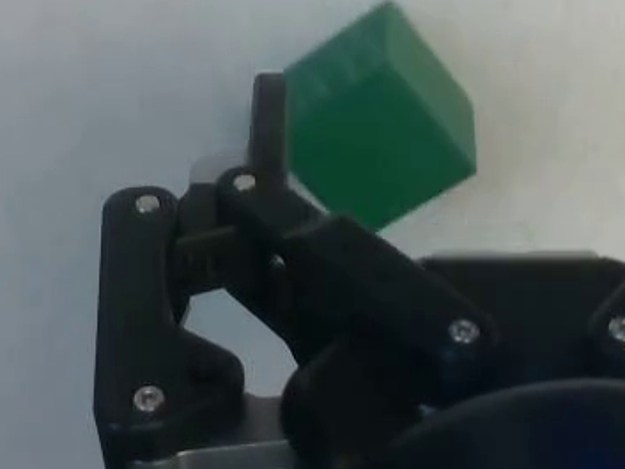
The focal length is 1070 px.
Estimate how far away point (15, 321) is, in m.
0.451
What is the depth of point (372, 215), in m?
0.353
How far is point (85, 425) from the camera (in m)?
0.483
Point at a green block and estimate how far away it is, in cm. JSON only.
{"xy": [383, 123], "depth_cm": 33.2}
